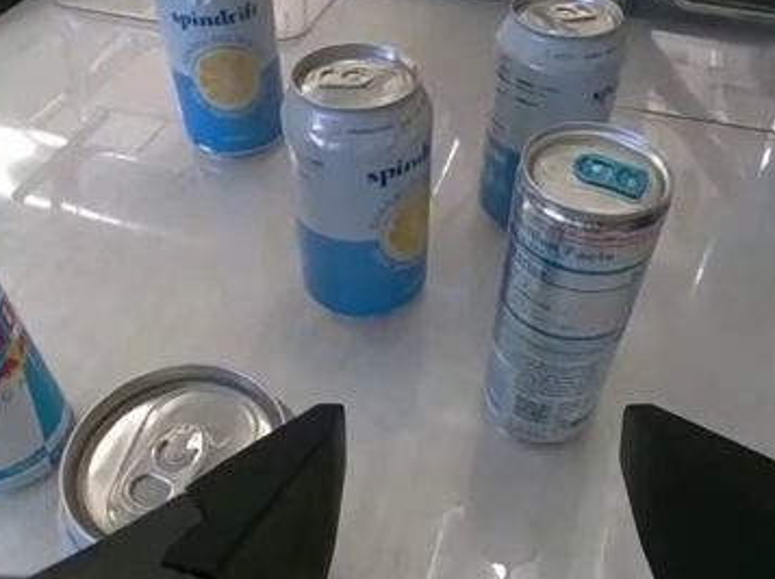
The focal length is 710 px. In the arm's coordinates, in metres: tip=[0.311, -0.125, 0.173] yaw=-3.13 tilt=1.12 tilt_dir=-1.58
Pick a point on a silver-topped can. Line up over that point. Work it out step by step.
Silver-topped can: at (558, 57)
Where the gripper would land: below the image
Gap right in the image ≈ 0.052 m
Gap up in the image ≈ 0.255 m
Image right, in the arm's axes = (cos(yaw), sin(yaw)) = (cos(-3.13), sin(-3.13)) = (-1.000, -0.012)
Image up, in the arm's axes = (-sin(yaw), cos(yaw)) = (0.012, -1.000)
Move = gap right · image right + gap up · image up = 0.052 · (-1.000, -0.012) + 0.255 · (0.012, -1.000) = (-0.049, -0.256) m
Goal = tip + move = (0.311, -0.125) + (-0.049, -0.256) = (0.262, -0.381) m
Distance to move = √((-0.049)² + (-0.256)²) = 0.261 m
Already lined up (within 0.02 m)? 0.261 ≥ 0.02, so no
